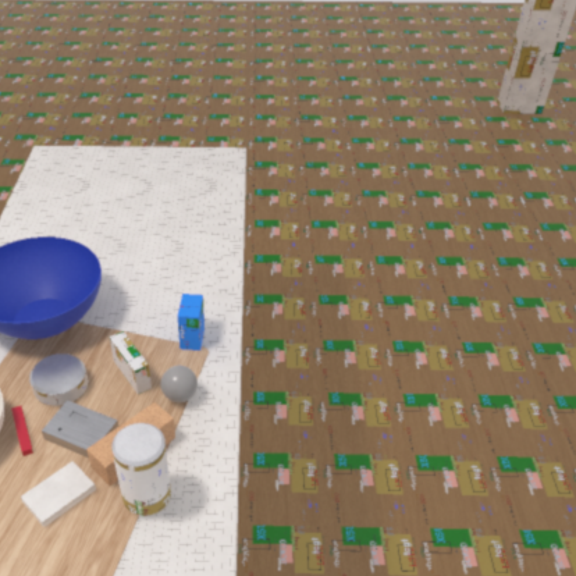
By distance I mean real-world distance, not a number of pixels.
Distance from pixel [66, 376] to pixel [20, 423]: 0.096 metres
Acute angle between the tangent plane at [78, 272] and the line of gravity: 35 degrees
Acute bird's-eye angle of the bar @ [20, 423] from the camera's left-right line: 64 degrees
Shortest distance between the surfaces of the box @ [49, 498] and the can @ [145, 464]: 0.039 metres
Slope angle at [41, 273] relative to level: 50 degrees
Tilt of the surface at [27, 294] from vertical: 49 degrees
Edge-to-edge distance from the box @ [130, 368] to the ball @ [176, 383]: 0.020 metres
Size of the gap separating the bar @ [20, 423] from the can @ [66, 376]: 0.026 metres
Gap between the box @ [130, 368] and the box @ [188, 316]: 0.079 metres
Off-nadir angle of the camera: 50 degrees
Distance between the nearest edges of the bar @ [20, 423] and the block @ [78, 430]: 0.019 metres
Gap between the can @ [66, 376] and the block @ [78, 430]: 0.007 metres
